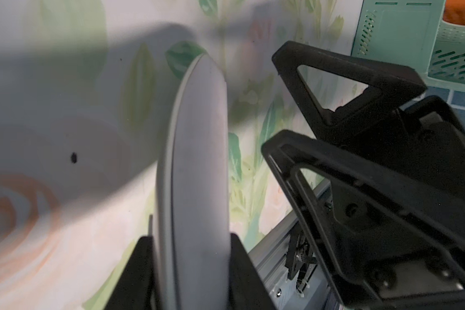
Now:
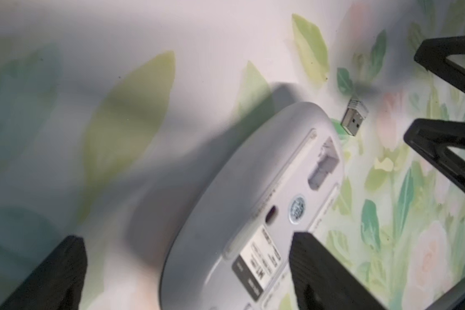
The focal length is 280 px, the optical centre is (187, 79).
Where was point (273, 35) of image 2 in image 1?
out of view
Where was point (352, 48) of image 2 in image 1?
out of view
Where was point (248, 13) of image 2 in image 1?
out of view
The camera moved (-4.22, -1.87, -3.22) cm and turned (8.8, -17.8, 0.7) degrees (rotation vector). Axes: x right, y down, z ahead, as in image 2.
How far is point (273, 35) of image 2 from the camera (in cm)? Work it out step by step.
In image 1: out of view, so can't triangulate
Depth: about 13.9 cm
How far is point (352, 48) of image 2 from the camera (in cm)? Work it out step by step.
In image 1: out of view, so can't triangulate
Depth: about 17.4 cm
